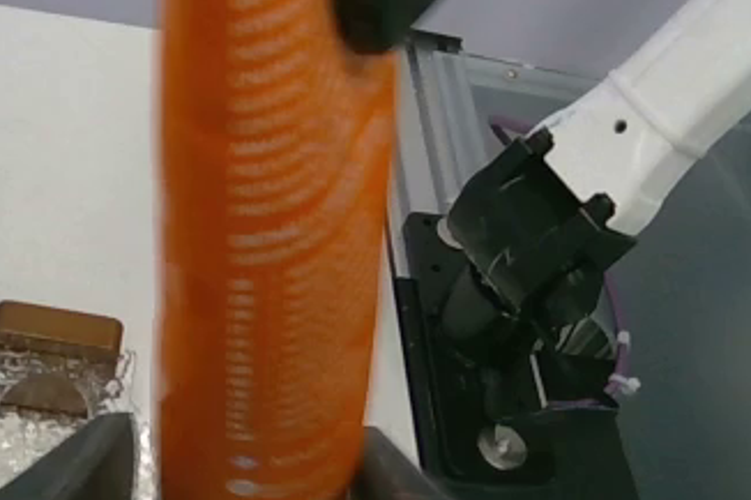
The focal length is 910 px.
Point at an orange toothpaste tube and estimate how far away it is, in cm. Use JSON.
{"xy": [275, 118], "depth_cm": 7.1}
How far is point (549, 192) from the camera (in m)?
0.45
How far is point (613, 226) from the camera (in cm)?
44.2
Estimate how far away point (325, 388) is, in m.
0.10
